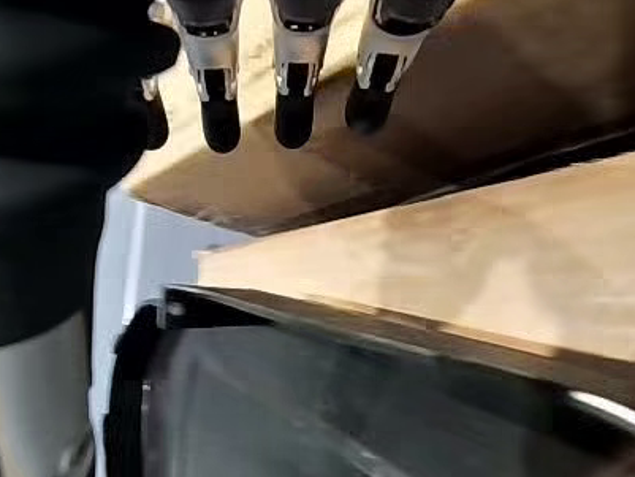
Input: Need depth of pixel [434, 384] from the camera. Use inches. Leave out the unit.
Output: 5.8
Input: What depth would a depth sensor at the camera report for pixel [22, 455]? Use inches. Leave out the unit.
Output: 3.0
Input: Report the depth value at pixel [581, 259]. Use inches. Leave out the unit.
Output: 5.8
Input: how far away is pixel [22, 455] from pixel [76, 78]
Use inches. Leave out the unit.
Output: 2.4
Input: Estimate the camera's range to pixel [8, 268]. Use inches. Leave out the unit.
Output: 2.3
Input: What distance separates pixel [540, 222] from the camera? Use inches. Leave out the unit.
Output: 6.1
